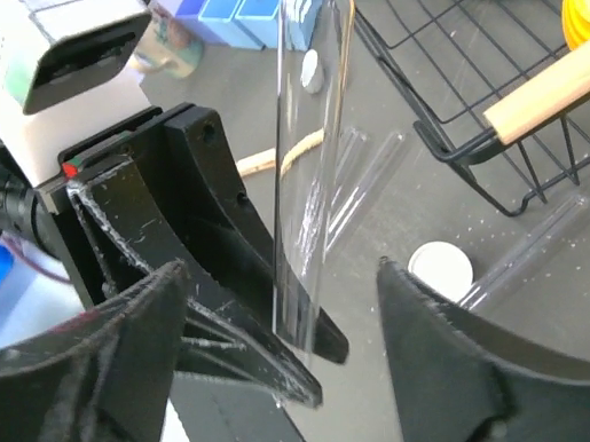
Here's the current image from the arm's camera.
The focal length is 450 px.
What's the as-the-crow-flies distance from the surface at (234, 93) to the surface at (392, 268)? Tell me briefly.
Somewhere around 56.5 centimetres.

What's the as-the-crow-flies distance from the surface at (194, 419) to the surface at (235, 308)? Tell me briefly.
Somewhere around 38.9 centimetres.

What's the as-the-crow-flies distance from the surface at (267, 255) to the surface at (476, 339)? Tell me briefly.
Somewhere around 11.7 centimetres.

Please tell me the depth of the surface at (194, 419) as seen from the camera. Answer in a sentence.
The surface at (194, 419) sits about 50.3 centimetres away.

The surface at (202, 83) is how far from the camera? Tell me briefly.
70.5 centimetres.

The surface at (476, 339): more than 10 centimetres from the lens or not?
Nope.

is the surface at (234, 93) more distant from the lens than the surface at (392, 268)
Yep.

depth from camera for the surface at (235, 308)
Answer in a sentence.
That's 17.4 centimetres.

